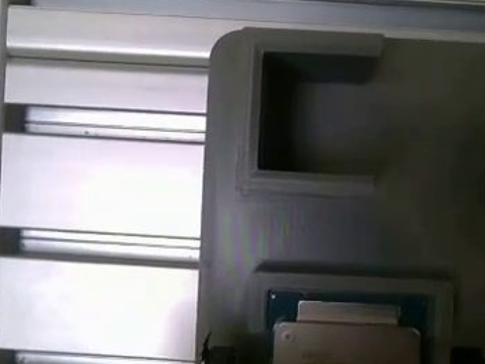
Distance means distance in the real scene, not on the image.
the spot at pixel x=55, y=40 → the spot at pixel x=116, y=273 length - 7.6 centimeters
the spot at pixel x=437, y=112 distance to camera - 15.9 centimeters
farther one between the spot at pixel x=97, y=266 and the spot at pixel x=266, y=301 - the spot at pixel x=97, y=266
more distant: the spot at pixel x=242, y=150 or the spot at pixel x=55, y=40 - the spot at pixel x=55, y=40
the spot at pixel x=242, y=150 → the spot at pixel x=4, y=309 length - 10.5 centimeters
the spot at pixel x=116, y=273 camera depth - 17.9 centimeters
